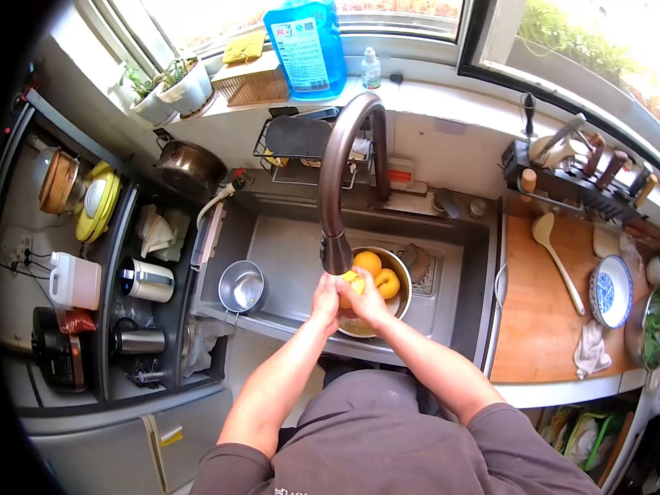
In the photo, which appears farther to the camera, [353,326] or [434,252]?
[434,252]

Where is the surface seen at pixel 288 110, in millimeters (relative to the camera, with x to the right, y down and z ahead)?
(-91, -268, 448)

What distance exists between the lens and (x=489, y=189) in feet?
1.74

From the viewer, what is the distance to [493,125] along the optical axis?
345 mm

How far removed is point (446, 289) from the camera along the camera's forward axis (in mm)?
709

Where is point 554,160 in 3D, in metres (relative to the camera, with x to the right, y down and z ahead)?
(0.352, -0.148, 0.270)

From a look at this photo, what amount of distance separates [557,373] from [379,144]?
27.13 inches

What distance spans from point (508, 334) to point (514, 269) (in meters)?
0.16

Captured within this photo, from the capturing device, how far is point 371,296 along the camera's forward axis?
1.520ft

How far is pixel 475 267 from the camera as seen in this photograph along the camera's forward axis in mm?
696

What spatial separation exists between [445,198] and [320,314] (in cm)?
37.8

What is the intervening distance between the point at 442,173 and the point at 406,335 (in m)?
0.37

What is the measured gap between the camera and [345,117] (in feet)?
0.81

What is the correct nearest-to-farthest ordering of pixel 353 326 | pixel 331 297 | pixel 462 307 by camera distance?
pixel 331 297 < pixel 353 326 < pixel 462 307

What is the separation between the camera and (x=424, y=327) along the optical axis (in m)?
0.71

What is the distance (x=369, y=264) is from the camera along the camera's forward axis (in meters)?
0.65

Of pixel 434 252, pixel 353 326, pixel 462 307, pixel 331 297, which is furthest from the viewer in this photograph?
pixel 434 252

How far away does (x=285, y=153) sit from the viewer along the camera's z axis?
45.2 centimetres

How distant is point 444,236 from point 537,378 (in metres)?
0.52

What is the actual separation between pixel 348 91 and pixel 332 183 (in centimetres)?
28.0

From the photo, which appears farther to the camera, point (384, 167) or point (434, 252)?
point (434, 252)

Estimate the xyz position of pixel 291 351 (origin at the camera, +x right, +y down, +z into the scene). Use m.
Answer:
(-0.066, 0.165, 0.381)
